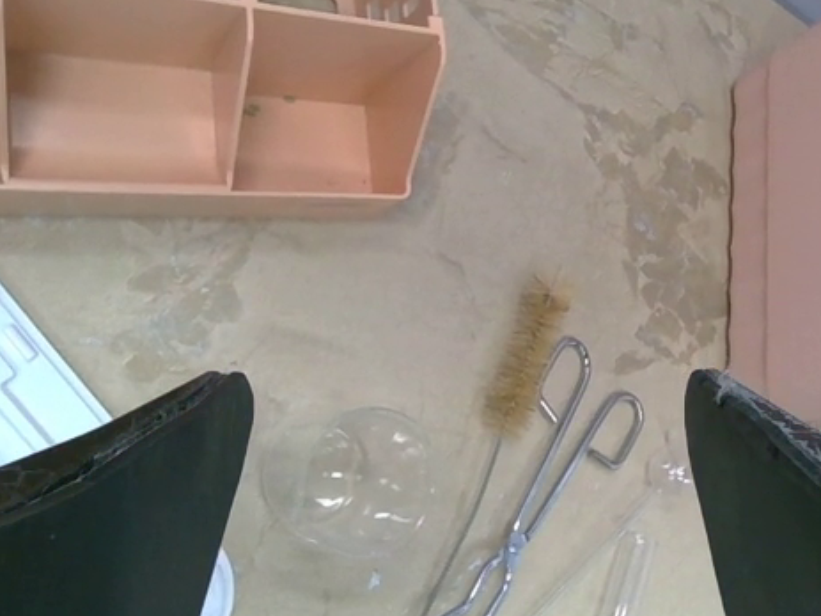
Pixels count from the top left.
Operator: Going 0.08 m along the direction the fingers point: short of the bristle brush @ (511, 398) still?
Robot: yes
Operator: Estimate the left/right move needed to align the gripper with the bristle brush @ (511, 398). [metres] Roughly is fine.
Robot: Something like 0.01 m right.
